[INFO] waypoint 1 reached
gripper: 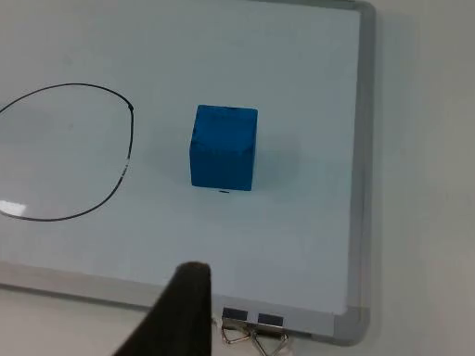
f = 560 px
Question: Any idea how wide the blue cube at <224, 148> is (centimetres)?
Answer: About 4.9cm

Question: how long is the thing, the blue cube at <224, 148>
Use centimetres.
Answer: About 6.9cm

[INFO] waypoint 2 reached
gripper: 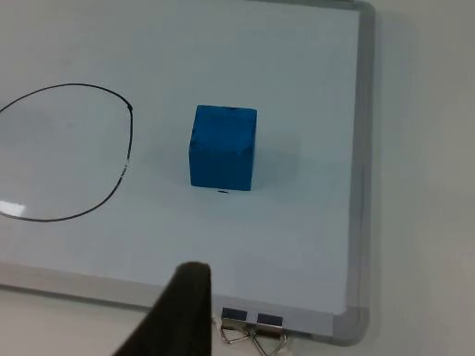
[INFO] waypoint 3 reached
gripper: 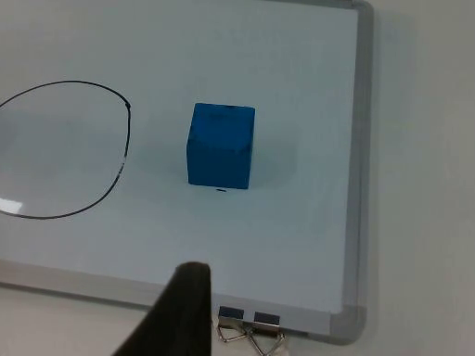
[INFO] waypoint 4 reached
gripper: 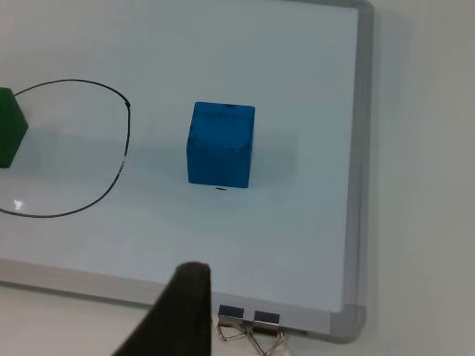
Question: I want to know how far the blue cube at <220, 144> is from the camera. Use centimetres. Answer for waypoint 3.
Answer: About 43.1cm

